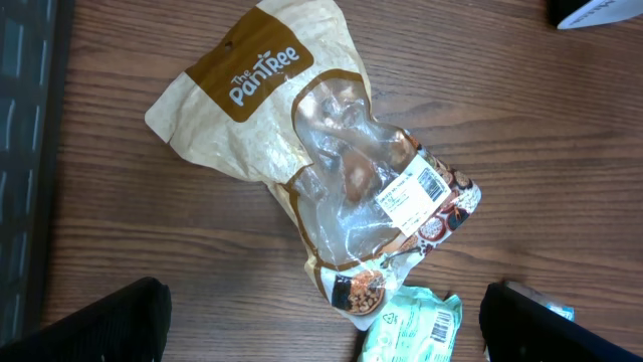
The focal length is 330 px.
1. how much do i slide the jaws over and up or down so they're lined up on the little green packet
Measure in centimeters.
right by 7.5, then down by 14.4
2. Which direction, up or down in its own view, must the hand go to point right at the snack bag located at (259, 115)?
up
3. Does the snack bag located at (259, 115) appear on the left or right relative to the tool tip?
left
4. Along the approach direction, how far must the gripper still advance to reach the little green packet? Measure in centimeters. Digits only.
11.1
